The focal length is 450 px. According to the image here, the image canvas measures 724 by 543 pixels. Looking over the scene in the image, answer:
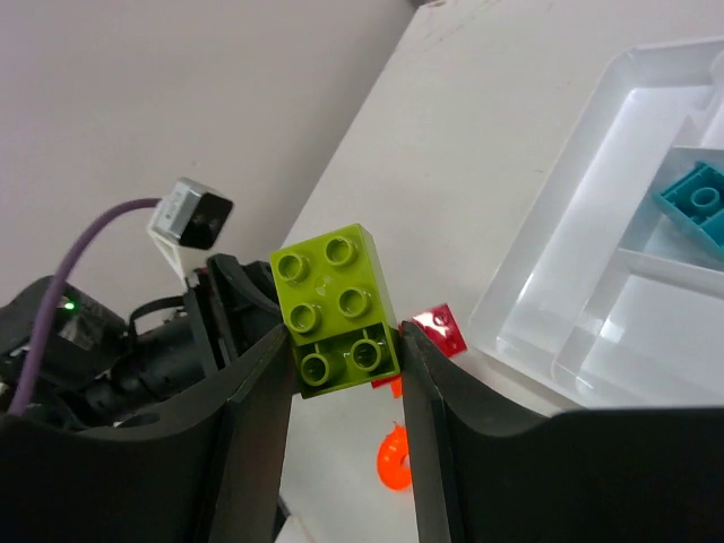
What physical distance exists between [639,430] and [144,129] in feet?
2.429

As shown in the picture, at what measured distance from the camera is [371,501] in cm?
40.1

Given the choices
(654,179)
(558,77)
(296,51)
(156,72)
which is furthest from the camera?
(296,51)

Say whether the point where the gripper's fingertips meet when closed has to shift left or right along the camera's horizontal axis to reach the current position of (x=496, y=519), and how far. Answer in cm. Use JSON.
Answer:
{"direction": "right", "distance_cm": 2.1}

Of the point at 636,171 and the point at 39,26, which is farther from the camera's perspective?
the point at 39,26

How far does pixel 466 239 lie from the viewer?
0.449 meters

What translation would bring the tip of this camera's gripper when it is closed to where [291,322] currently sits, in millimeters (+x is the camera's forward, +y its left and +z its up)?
(-18, 16, 5)

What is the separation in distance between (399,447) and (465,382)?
317 mm

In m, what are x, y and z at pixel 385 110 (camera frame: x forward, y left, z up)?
(0.678, -0.032, 0.250)

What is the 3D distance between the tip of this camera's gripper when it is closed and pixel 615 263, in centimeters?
23.3

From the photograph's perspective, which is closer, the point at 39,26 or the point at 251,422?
the point at 251,422

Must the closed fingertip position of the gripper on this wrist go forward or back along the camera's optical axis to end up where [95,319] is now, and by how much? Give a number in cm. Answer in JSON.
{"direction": "forward", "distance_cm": 12.8}

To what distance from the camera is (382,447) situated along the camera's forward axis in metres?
0.391

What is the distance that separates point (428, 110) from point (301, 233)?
0.869 ft

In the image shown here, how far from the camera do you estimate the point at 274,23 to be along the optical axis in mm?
696

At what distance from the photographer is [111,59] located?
603mm

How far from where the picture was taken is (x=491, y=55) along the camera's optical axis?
0.543 meters

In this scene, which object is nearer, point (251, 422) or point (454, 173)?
point (251, 422)

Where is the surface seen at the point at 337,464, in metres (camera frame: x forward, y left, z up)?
(0.449, 0.027, -0.191)

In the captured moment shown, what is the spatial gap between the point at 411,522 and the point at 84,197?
23.87 inches

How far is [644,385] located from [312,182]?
2.110 ft

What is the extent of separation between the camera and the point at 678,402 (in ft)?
0.876

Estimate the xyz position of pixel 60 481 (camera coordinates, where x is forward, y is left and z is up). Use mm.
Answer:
(38, 26, -18)

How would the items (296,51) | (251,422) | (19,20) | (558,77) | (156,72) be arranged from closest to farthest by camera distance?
(251,422)
(558,77)
(19,20)
(156,72)
(296,51)

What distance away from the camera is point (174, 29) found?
2.067 feet

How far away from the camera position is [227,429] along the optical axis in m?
0.073

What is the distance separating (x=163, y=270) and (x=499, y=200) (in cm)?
54.9
